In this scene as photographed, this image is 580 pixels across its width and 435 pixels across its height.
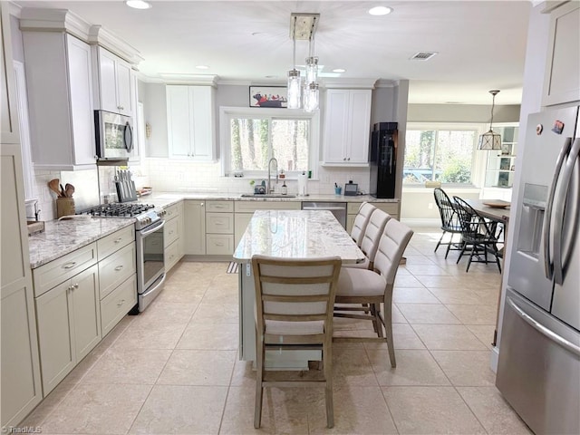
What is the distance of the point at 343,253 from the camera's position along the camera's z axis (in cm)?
227

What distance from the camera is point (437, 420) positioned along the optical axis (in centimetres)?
211

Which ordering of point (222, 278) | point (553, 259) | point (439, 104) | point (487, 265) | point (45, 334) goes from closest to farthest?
point (553, 259) < point (45, 334) < point (222, 278) < point (487, 265) < point (439, 104)

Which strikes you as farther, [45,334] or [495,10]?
[495,10]

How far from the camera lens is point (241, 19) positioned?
279 cm

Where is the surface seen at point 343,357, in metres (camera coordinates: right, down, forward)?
(0.40, 1.04, 2.73)

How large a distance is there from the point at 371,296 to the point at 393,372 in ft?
1.83

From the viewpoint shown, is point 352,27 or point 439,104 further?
point 439,104

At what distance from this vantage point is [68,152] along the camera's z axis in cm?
292

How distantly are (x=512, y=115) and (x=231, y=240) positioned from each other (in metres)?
6.17

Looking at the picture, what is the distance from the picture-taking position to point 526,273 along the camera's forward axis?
202 cm

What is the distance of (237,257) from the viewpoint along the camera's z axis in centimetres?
214

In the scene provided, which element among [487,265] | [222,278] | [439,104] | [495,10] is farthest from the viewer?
[439,104]

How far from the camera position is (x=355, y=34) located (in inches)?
122

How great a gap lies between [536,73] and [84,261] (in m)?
3.10

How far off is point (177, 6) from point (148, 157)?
3142 millimetres

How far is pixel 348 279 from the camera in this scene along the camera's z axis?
8.52ft

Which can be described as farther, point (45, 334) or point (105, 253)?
point (105, 253)

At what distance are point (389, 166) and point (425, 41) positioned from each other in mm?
1937

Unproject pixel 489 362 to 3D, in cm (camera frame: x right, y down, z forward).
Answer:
(147, 106, 270)

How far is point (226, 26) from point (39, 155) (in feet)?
5.91

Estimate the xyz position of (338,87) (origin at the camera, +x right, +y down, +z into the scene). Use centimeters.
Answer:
(66, -178, 502)

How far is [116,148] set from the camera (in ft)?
11.5
